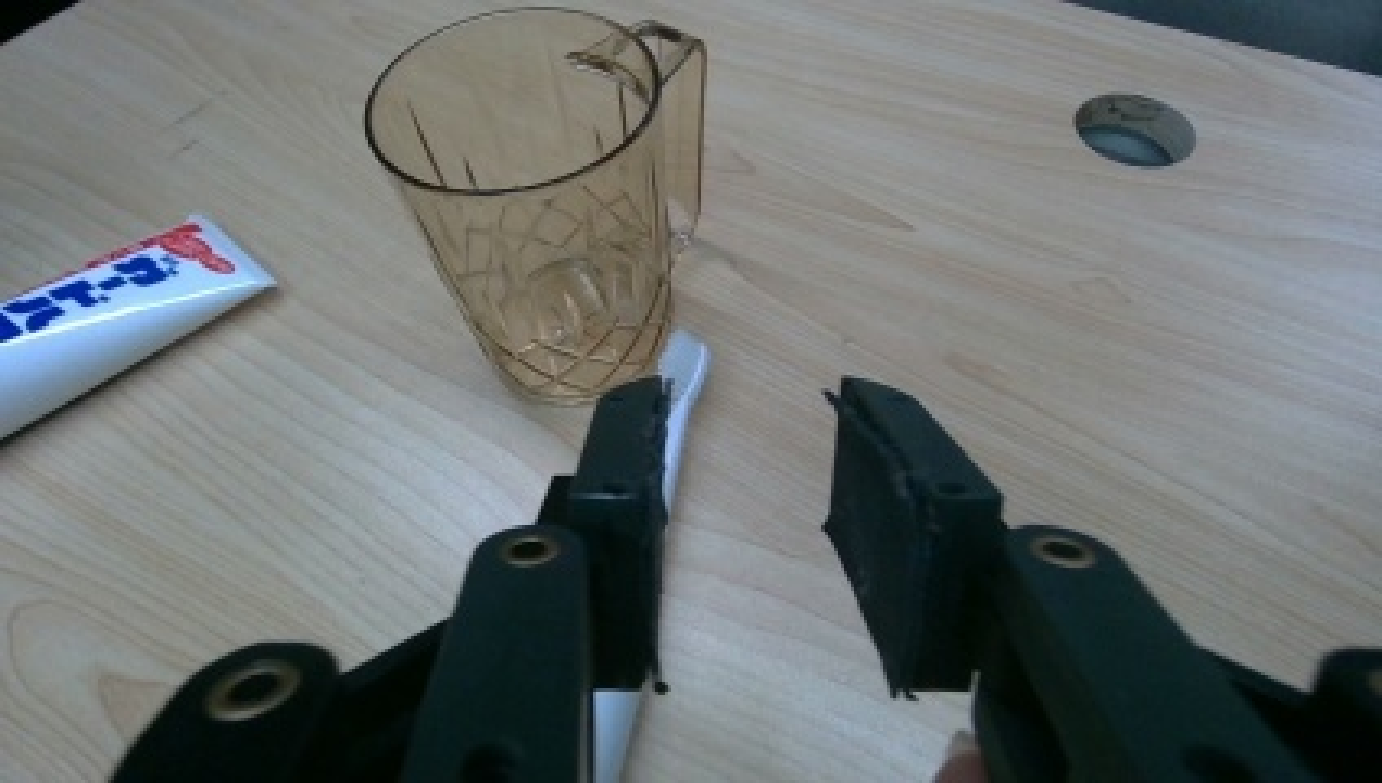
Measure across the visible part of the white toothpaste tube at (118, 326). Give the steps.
Actual span ~ 4.0 cm
Edges: (87, 270), (138, 360)
Span in pixels = sqrt((138 - 87)**2 + (360 - 270)**2) = 103 px
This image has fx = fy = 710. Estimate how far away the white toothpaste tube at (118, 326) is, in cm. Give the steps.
Distance from the camera = focal length * actual span / span in pixels = 710 * 4.0 / 103 = 27.6 cm
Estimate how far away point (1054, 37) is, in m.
0.347
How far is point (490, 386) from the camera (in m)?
0.255
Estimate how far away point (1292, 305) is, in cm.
25.6
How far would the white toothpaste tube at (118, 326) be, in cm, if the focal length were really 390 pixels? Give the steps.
Distance from the camera = focal length * actual span / span in pixels = 390 * 4.0 / 103 = 15.1 cm
